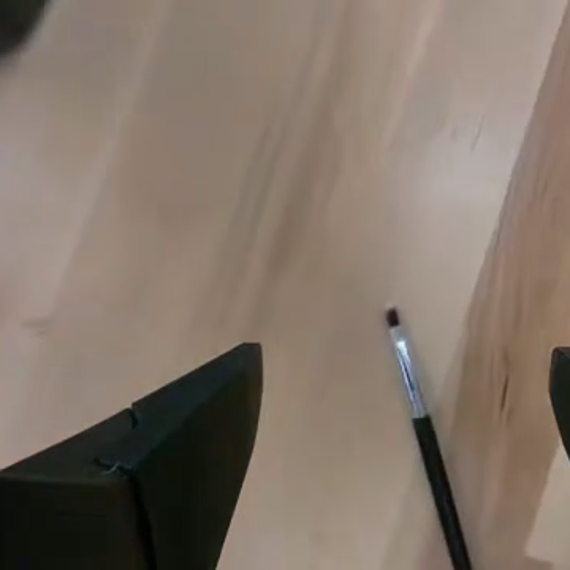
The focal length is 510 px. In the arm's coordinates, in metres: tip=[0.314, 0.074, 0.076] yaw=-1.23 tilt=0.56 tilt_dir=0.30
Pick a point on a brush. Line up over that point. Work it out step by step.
Brush: at (421, 436)
Going straight down, the gripper lands at: (388, 386)
Error right in the picture: about 0.011 m
Error up in the picture: about -0.017 m
Picture right, in the arm's axes = (cos(yaw), sin(yaw)) = (cos(-1.23), sin(-1.23)) = (0.334, -0.942)
Picture up, in the arm's axes = (-sin(yaw), cos(yaw)) = (0.942, 0.334)
Move = error right * picture right + error up * picture up = 0.011 * (0.334, -0.942) + (-0.017) * (0.942, 0.334) = (-0.012, -0.016) m
Target = tip + move = (0.314, 0.074) + (-0.012, -0.016) = (0.302, 0.058) m
Distance to move = sqrt((-0.012)^2 + (-0.016)^2) = 0.02000 m
Lined up already (within 0.02 m)? 0.02000 >= 0.02, so no
